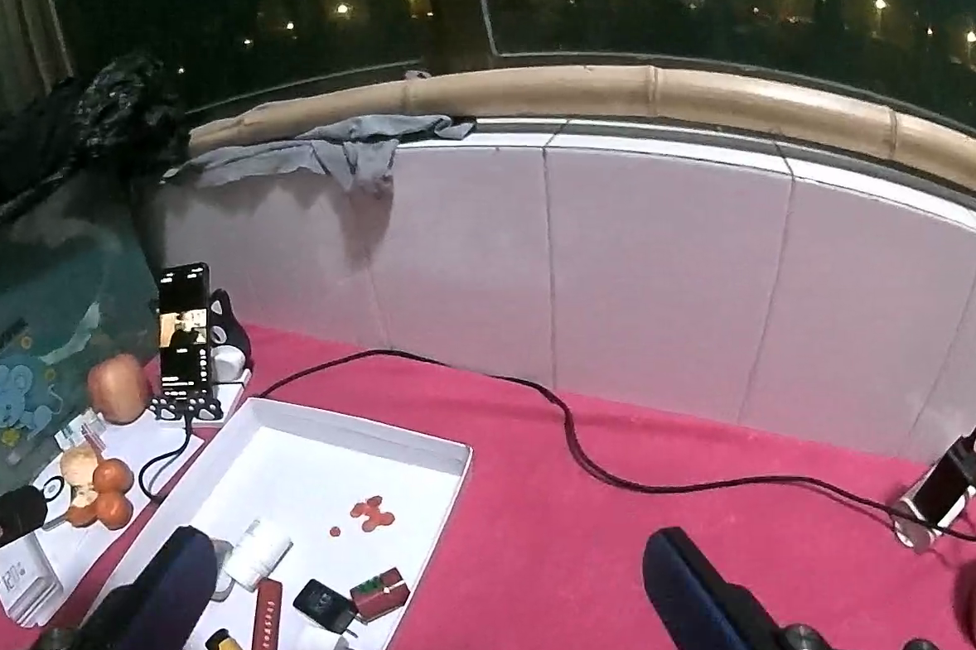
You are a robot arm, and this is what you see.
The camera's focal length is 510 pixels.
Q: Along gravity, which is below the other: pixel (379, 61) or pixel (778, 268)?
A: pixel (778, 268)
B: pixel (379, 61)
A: A: pixel (778, 268)
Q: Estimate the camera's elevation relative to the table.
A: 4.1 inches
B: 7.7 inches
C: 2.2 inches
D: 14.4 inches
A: D: 14.4 inches
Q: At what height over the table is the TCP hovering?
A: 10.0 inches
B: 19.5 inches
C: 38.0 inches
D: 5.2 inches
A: A: 10.0 inches
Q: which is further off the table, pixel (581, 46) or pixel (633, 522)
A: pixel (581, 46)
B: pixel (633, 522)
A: A: pixel (581, 46)
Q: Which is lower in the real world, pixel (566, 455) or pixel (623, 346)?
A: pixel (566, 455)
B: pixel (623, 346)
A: A: pixel (566, 455)
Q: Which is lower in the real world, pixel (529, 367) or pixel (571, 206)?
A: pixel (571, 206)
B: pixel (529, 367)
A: B: pixel (529, 367)
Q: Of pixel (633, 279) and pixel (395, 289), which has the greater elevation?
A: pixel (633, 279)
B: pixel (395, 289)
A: A: pixel (633, 279)
